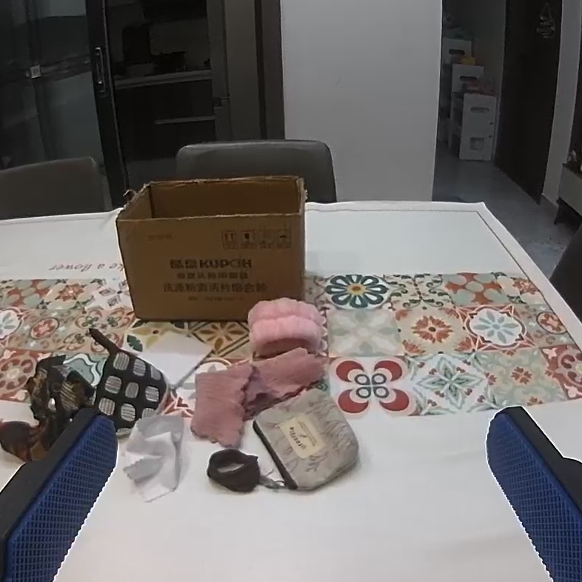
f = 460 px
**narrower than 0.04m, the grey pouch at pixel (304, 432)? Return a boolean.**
false

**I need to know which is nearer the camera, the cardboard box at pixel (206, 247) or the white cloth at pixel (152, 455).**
The white cloth is closer to the camera.

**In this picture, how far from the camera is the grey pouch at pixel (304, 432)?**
Depth: 0.42m.

